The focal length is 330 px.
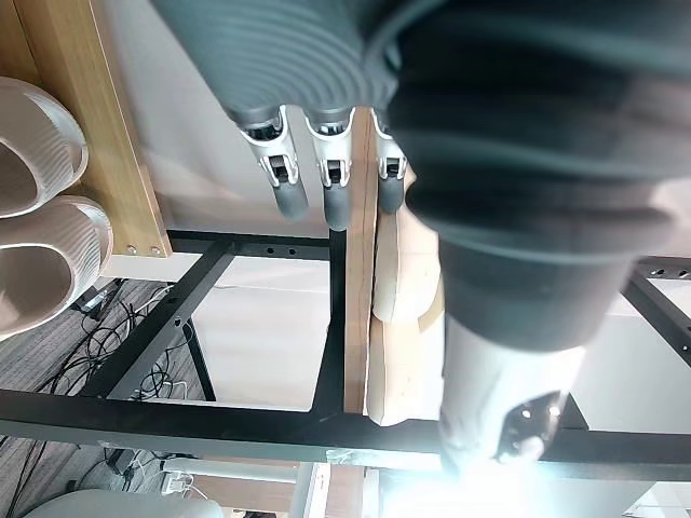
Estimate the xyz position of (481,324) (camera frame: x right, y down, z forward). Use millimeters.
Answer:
(21, 10, 56)

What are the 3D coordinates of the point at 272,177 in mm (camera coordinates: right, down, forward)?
(-36, -38, 137)

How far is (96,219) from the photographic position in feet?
1.154

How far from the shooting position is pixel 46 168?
0.260 metres

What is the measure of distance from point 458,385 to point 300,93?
0.070 meters

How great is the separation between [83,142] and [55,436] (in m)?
0.274

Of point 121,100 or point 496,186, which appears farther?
point 121,100

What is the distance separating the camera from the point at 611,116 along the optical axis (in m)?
0.041

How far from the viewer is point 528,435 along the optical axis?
0.064m

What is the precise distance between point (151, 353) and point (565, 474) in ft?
1.055

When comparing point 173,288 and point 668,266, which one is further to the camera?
point 668,266

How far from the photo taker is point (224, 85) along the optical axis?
7.0cm

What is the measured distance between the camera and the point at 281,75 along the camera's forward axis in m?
0.067

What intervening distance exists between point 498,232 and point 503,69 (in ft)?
0.069

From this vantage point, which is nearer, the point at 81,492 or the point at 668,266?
the point at 668,266

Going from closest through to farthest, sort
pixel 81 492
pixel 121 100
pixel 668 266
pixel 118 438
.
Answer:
1. pixel 118 438
2. pixel 121 100
3. pixel 668 266
4. pixel 81 492

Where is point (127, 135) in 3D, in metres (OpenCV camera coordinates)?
(-0.239, -0.138, 0.338)

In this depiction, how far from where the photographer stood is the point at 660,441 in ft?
0.703

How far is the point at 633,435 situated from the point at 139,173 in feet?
1.627

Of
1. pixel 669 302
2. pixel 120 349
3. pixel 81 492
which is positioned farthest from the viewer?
pixel 81 492

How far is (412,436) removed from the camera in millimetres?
207

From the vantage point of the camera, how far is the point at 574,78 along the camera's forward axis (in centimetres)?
4.0
